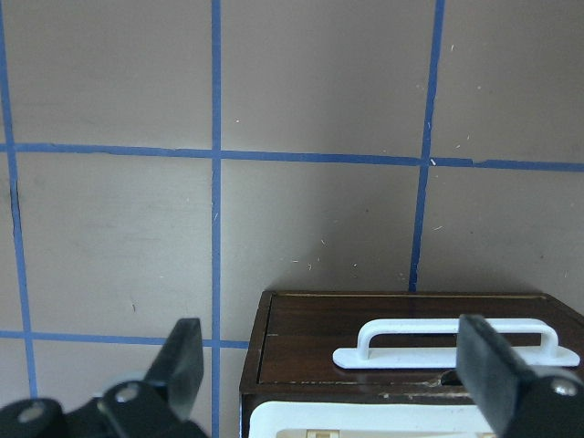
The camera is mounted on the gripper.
1. What's the range from the camera to the point at x=21, y=294?
[A] 0.245 meters
[B] 0.762 meters
[C] 0.522 meters
[D] 0.358 meters
[C] 0.522 meters
2. How far off is the point at x=21, y=294 from the point at x=86, y=102?
[A] 0.383 meters
[B] 0.163 meters
[C] 0.250 meters
[C] 0.250 meters
3. So how far away from us is the point at x=197, y=309 in this picture?
[A] 0.860 meters
[B] 1.412 meters
[C] 0.524 meters
[C] 0.524 meters
4. Say the depth of the point at x=289, y=201.
[A] 1.274 meters
[B] 0.796 meters
[C] 0.310 meters
[D] 0.497 meters
[D] 0.497 meters
